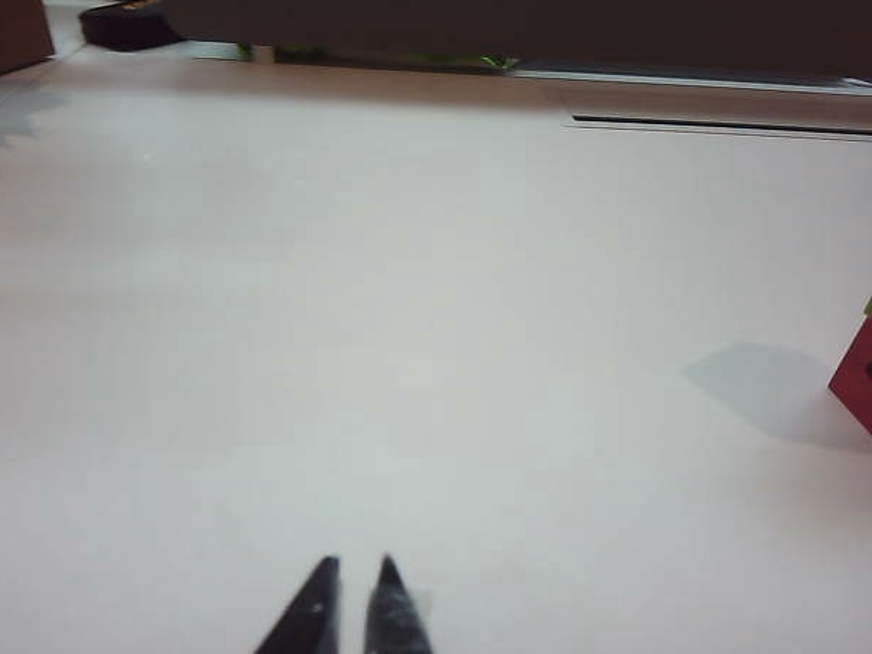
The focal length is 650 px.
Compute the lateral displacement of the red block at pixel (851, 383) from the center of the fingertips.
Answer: Right by 21.5 cm
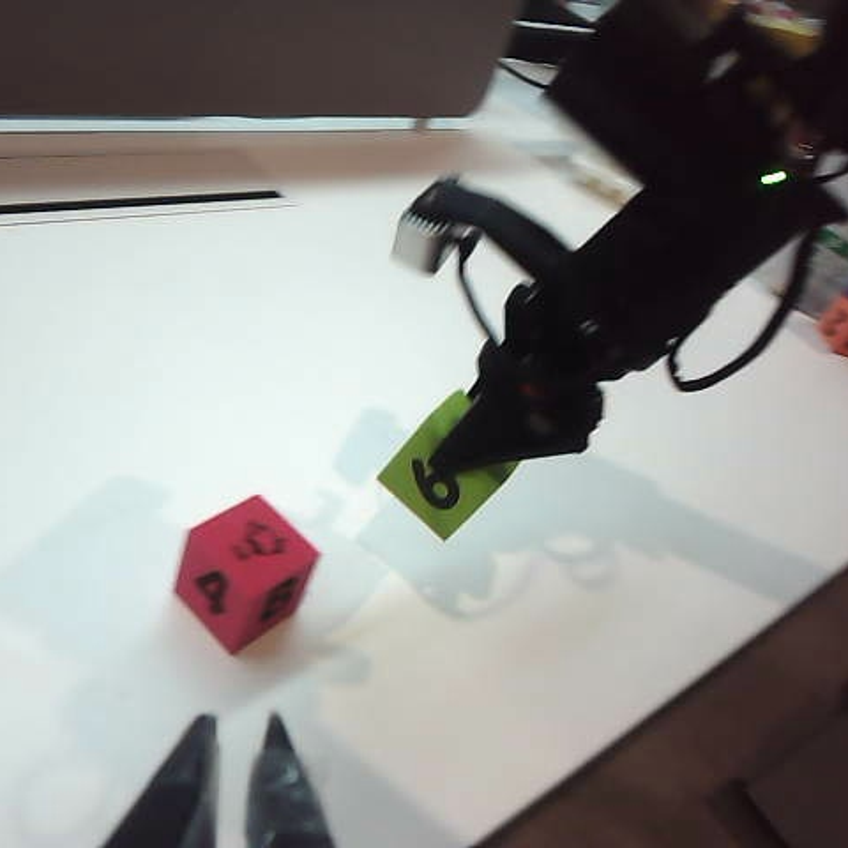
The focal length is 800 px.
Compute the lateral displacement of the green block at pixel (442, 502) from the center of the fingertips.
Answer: Right by 7.2 cm
